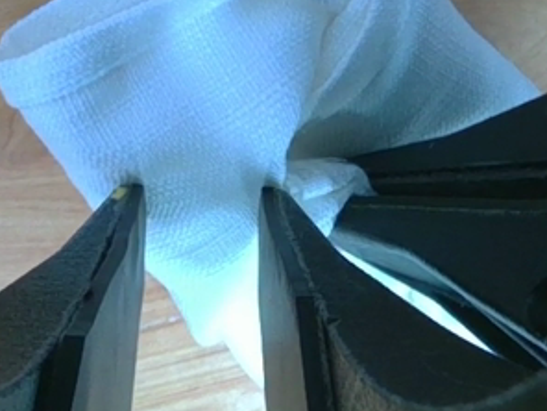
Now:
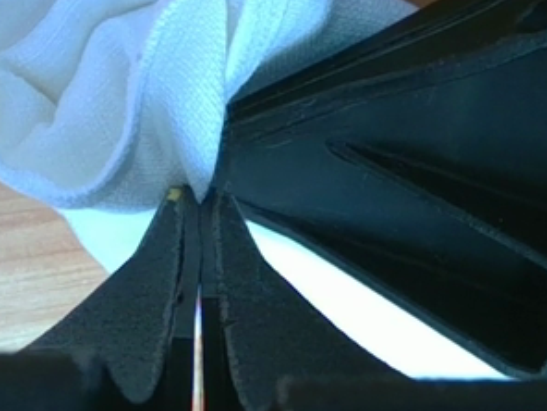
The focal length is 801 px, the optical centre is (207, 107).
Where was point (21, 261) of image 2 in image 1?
out of view
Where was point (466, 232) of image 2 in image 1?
moved
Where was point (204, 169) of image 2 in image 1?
moved
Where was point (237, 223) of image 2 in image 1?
on the gripper
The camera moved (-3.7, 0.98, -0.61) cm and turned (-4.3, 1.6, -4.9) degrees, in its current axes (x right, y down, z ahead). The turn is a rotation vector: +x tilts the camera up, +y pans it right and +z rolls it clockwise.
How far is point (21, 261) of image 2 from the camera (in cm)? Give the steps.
Match in image 1: out of view, so can't triangulate
Depth by eye ≈ 19.1 cm
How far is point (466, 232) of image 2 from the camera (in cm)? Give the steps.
Match in image 1: it moved, so can't triangulate
Depth by eye ≈ 14.2 cm
